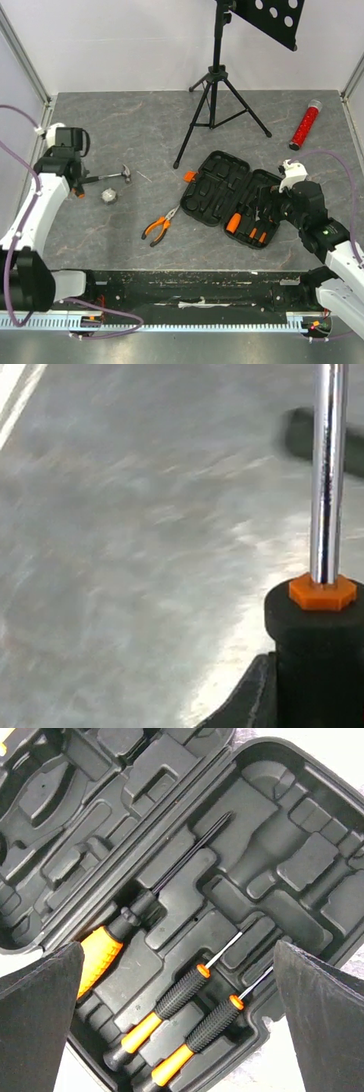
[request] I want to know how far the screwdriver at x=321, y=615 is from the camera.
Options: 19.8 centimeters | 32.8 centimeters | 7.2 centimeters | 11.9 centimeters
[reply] 11.9 centimeters
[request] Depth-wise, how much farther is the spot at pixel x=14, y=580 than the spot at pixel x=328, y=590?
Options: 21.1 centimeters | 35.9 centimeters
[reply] 21.1 centimeters
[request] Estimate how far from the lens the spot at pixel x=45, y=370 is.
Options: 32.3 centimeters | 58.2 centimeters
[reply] 32.3 centimeters
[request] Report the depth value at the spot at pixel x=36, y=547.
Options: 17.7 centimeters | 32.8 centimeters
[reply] 32.8 centimeters
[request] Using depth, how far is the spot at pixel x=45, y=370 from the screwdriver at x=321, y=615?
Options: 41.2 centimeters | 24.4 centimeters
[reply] 24.4 centimeters
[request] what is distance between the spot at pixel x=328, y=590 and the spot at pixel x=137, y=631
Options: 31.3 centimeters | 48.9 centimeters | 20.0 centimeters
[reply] 20.0 centimeters
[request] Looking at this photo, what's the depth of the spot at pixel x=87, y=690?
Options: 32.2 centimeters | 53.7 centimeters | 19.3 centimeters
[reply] 32.2 centimeters
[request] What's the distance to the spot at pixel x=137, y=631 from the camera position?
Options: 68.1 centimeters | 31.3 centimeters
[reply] 31.3 centimeters
